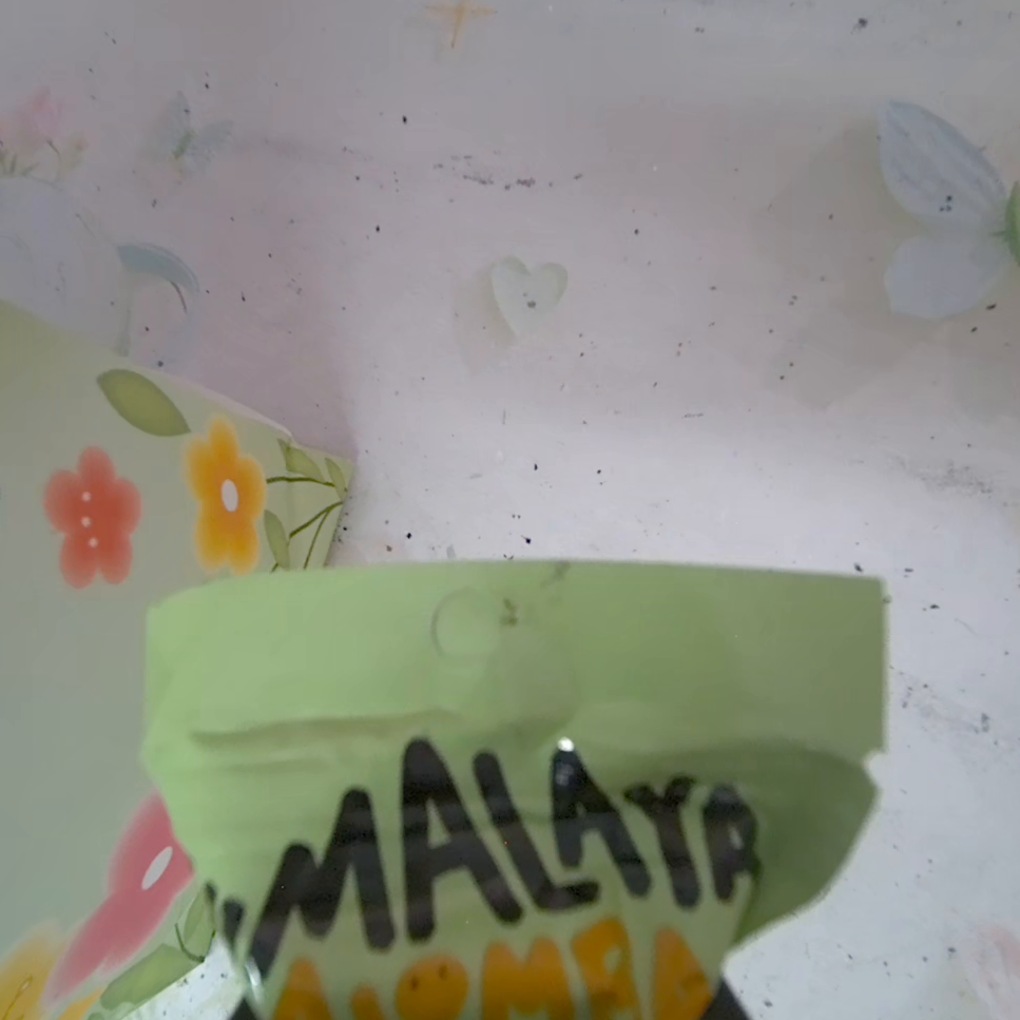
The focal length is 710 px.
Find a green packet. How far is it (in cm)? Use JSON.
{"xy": [501, 955], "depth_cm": 6.4}
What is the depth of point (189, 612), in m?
0.076
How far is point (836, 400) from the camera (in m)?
0.274
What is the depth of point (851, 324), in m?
0.276
